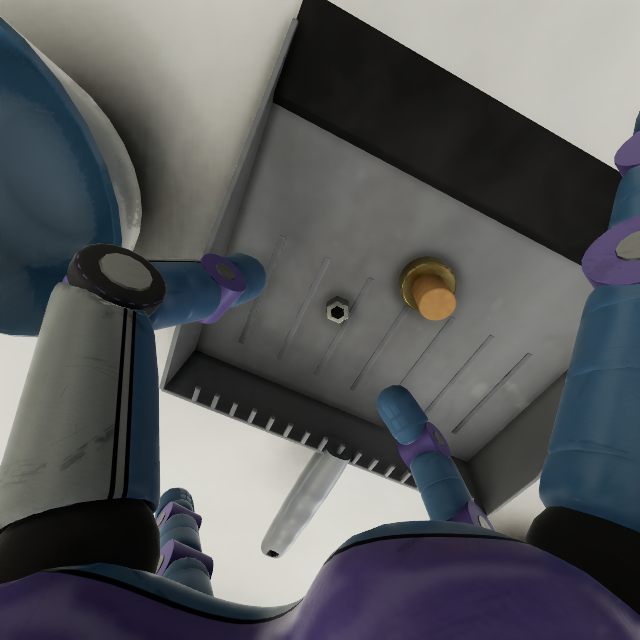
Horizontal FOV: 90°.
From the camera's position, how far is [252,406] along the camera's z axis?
0.215 metres

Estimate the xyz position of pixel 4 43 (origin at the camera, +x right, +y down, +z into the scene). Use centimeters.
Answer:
(-13.4, -11.7, 13.4)

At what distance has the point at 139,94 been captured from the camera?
0.546 ft

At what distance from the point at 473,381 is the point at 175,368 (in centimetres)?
20.5

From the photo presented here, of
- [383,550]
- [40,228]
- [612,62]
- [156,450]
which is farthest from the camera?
[40,228]

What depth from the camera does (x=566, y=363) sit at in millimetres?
213

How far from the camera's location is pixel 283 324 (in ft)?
0.719

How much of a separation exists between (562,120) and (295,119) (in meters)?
0.132

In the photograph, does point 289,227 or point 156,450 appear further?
point 289,227

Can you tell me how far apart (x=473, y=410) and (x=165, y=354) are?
0.782 ft

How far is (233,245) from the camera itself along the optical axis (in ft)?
0.643

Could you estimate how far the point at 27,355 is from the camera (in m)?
0.257

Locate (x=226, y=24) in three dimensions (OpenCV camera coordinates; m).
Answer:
(-0.044, -0.140, 0.150)

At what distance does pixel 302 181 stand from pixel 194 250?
0.083m

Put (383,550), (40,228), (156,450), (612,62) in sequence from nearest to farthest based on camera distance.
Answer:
(383,550) → (156,450) → (612,62) → (40,228)

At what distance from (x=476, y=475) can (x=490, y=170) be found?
221 mm

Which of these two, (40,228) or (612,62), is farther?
(40,228)

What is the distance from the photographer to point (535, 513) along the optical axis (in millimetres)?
293

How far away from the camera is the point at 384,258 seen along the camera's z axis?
7.53 inches

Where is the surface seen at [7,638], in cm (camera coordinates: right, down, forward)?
(-3.1, 3.1, 3.1)

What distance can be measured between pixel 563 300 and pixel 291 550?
36.6 cm

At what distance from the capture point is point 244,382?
23.0 centimetres
